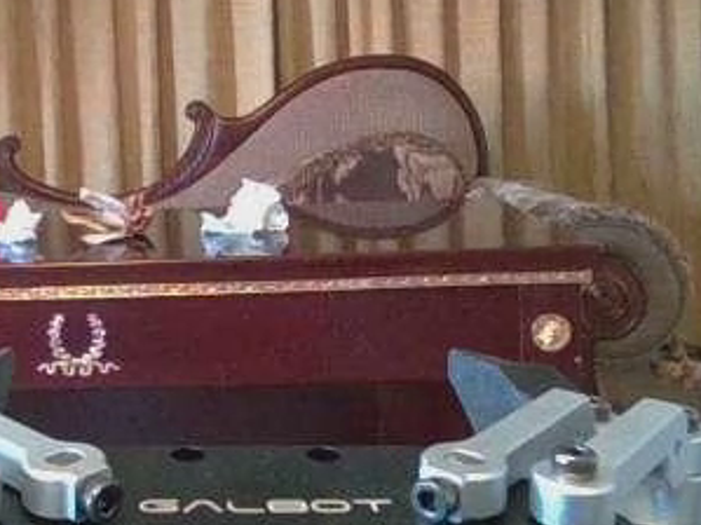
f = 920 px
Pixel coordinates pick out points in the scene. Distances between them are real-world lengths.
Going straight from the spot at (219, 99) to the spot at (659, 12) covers 1.53 metres.
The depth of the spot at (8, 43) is 2.97 metres.
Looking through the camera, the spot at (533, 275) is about 1.08 metres away.
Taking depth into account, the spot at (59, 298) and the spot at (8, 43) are 2.26 metres apart.
